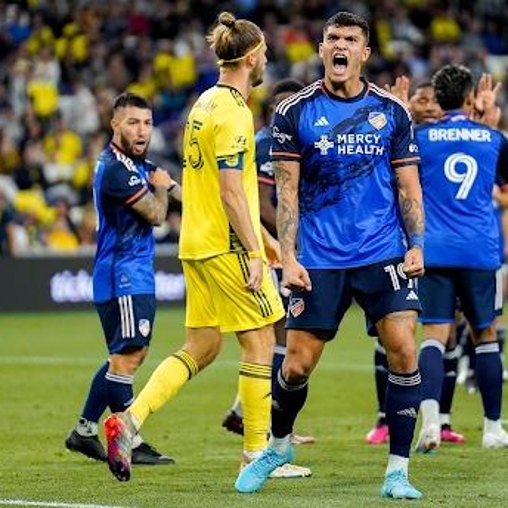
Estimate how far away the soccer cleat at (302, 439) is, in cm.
1585.9
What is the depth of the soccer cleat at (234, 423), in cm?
1600.0
